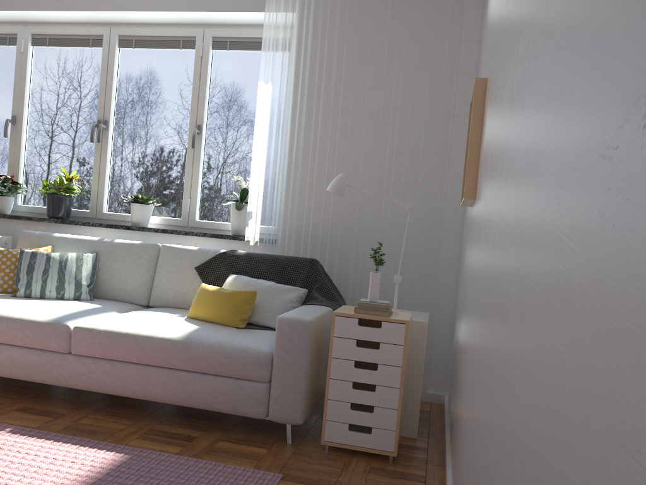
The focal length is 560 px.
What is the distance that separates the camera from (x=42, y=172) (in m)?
4.41

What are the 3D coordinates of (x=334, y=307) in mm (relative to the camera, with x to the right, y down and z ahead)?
(61, 304, 3100)

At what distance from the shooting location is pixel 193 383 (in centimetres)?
266

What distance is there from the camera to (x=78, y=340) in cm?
278

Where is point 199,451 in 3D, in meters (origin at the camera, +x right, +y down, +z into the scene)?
(-0.54, 0.87, 2.44)

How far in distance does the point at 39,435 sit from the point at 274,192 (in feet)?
6.38

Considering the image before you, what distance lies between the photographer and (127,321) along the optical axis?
2.88 metres

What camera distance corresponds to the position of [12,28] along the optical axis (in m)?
4.41

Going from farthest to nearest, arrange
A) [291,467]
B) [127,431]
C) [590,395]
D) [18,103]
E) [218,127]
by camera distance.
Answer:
1. [18,103]
2. [218,127]
3. [127,431]
4. [291,467]
5. [590,395]

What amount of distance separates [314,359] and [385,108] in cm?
170

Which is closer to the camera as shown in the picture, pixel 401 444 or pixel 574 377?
pixel 574 377

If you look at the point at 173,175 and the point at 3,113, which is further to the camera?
the point at 3,113

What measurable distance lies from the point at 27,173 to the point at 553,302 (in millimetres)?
4673

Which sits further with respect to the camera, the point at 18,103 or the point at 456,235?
the point at 18,103

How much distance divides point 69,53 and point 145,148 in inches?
39.0

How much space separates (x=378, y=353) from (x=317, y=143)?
1620 mm

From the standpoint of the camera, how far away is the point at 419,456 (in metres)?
2.61

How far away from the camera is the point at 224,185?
13.4ft

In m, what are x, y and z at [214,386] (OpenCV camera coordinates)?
(-0.51, 0.63, 2.63)

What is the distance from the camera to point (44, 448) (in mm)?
2306

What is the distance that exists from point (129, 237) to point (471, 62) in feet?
8.50

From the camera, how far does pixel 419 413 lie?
9.97 ft

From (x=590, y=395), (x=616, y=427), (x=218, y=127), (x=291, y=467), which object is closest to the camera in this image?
(x=616, y=427)
